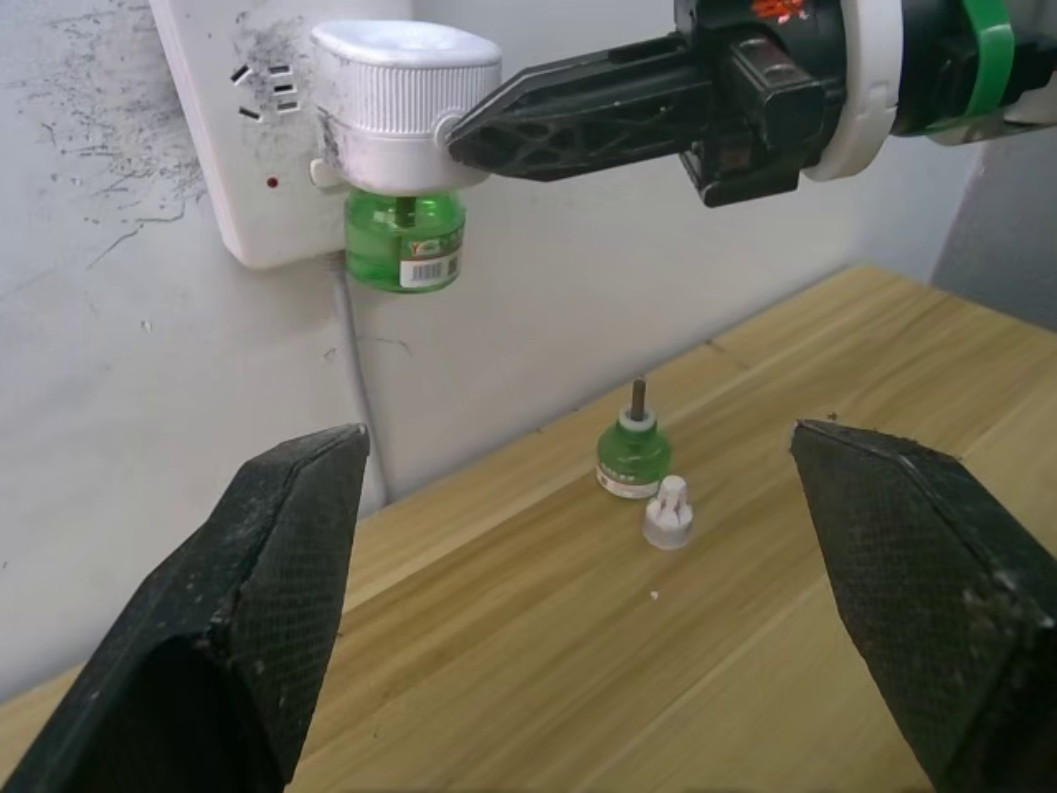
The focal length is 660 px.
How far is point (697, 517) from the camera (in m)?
0.392
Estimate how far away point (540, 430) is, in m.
0.468
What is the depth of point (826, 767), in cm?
27.9
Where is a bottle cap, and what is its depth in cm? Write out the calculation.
Pixel: (669, 512)
Opposite edges: (663, 549), (676, 476)
Size in the image = sqrt((676 - 663)**2 + (549 - 476)**2) = 74 px
True size ~ 4.4 cm
Depth = focal length * true size / size in the image = 660 * 4.4 / 74 = 39.2 cm
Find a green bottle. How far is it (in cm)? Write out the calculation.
Pixel: (402, 240)
Opposite edges: (348, 240), (461, 244)
Size in the image = sqrt((461 - 348)**2 + (244 - 240)**2) = 113 px
True size ~ 4.2 cm
Depth = focal length * true size / size in the image = 660 * 4.2 / 113 = 24.5 cm
